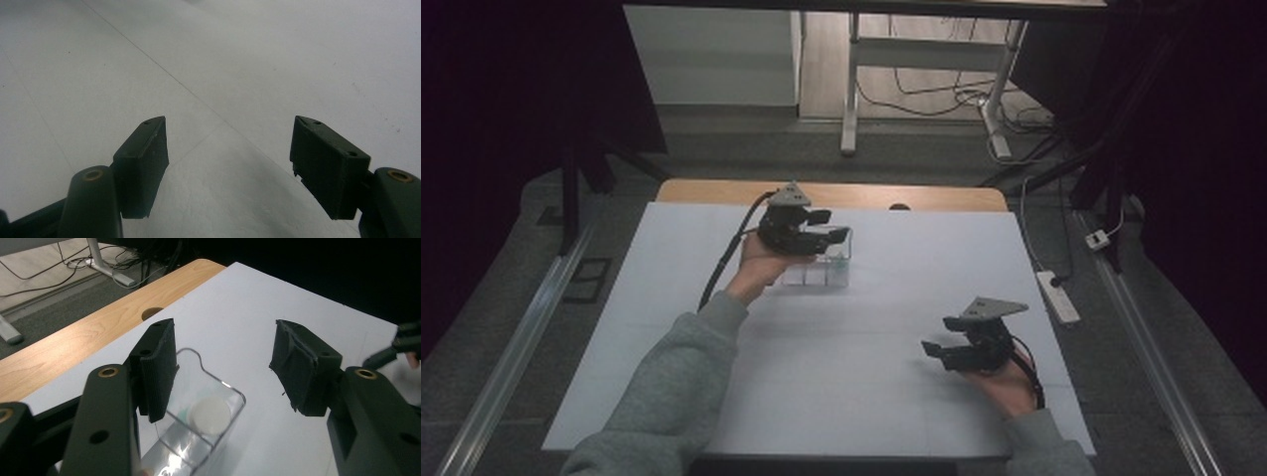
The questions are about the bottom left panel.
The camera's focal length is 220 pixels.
[INFO] range offset the surface at (38, 324) behind the surface at (361, 289): 0.257 metres
[INFO] the surface at (0, 320) camera depth: 1.094 metres
[INFO] the surface at (36, 298) camera depth: 1.289 metres
[INFO] point-to-point distance the surface at (259, 377)–the surface at (95, 250): 1.603 metres
[INFO] the surface at (259, 377) z distance from camera: 0.283 metres
[INFO] measured distance the surface at (38, 324) to the surface at (84, 293): 0.339 metres
[INFO] camera depth of the surface at (95, 250): 1.433 metres
[INFO] depth at the surface at (84, 293): 1.363 metres
